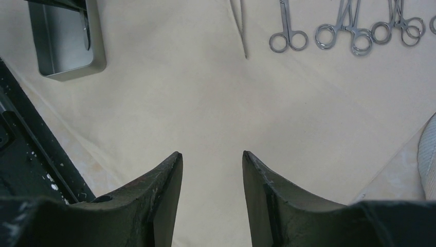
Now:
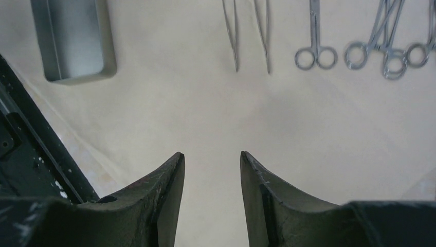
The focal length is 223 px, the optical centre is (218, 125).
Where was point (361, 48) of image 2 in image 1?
[329, 29]
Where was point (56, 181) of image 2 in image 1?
[47, 174]
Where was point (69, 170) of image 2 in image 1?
[61, 164]
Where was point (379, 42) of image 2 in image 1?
[345, 23]
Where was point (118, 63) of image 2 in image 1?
[107, 57]
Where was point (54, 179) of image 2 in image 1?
[46, 172]
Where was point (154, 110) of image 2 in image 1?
[141, 98]
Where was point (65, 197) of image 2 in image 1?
[56, 189]
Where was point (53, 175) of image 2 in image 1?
[45, 169]
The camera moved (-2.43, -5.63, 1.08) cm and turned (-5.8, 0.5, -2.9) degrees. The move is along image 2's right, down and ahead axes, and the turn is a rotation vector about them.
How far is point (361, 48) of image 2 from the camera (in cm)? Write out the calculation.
Match in image 1: (329, 29)
Lens distortion: small
Without the rotation = (329, 29) rotated by (5.8, -0.5, 2.9) degrees = (338, 8)
Disparity in y = 8 - 48 = -40 px
Pixels from centre = 8 - 125 = -117 px
Depth = (focal length * move down - pixels from centre * move ahead) / disparity = (223 * (-5.63) - (-117) * 1.08) / (-40) = (-1255.49 - (-126.36)) / (-40) = -1129.13 / (-40) = 28.2 cm
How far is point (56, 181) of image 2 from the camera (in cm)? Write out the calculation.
Match in image 1: (47, 174)
Lens distortion: small
Without the rotation = (47, 174) rotated by (5.8, -0.5, 2.9) degrees = (45, 142)
Disparity in y = 142 - 181 = -39 px
Pixels from centre = 142 - 125 = 17 px
Depth = (focal length * move down - pixels from centre * move ahead) / disparity = (223 * (-5.63) - 17 * 1.08) / (-39) = (-1255.49 - 18.36) / (-39) = -1273.85 / (-39) = 32.7 cm
